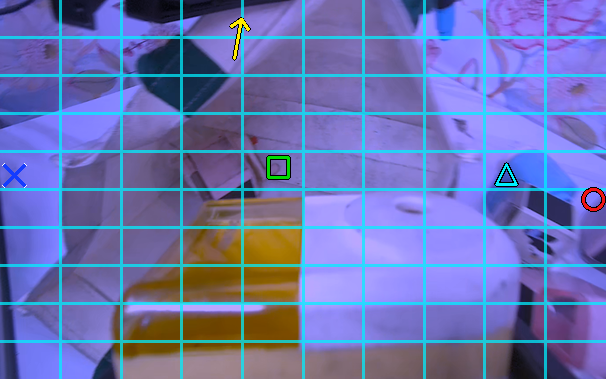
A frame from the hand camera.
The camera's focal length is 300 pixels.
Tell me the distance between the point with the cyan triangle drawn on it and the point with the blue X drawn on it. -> 0.632 m.
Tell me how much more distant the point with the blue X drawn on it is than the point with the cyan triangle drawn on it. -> 0.084 m.
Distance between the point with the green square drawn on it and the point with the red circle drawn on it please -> 0.432 m.
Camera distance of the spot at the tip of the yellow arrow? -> 0.158 m.
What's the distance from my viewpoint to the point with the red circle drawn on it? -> 0.380 m.
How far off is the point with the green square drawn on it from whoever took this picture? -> 0.360 m.
